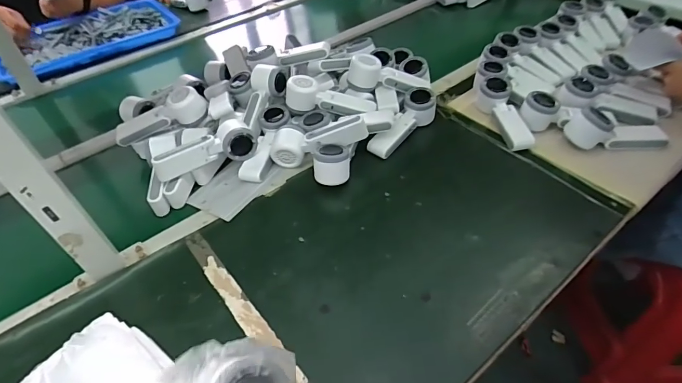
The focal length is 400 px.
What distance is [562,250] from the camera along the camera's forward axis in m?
0.548

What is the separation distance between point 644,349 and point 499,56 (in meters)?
0.807

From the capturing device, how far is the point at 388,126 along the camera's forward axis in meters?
0.674

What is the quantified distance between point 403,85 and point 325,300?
0.437 m

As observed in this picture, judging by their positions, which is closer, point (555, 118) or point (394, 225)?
point (394, 225)

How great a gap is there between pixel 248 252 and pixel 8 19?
98.5 centimetres

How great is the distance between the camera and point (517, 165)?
2.182 feet

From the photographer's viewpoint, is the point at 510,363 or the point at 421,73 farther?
the point at 510,363

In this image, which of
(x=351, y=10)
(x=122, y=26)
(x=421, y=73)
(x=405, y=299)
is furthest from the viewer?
(x=351, y=10)

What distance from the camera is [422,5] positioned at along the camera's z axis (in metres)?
1.106

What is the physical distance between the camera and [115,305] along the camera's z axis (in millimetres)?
526

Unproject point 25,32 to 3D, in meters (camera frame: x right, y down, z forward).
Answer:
(-0.831, -0.419, 1.049)

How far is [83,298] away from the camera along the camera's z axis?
53.0 cm

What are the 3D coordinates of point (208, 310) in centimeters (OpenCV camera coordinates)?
(-17.2, 15.5, 51.7)

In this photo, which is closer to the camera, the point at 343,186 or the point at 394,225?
the point at 394,225

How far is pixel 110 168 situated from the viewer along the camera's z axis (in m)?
1.077

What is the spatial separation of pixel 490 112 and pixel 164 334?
64.4 centimetres

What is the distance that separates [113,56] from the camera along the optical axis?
3.526 ft

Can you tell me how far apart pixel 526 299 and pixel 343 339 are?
0.767 ft

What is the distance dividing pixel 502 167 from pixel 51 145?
1.085 meters

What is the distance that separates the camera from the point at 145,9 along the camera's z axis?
124.1 centimetres

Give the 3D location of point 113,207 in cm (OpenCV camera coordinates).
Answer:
(-64.8, 4.5, 113.4)

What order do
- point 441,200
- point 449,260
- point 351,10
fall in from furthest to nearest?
point 351,10, point 441,200, point 449,260
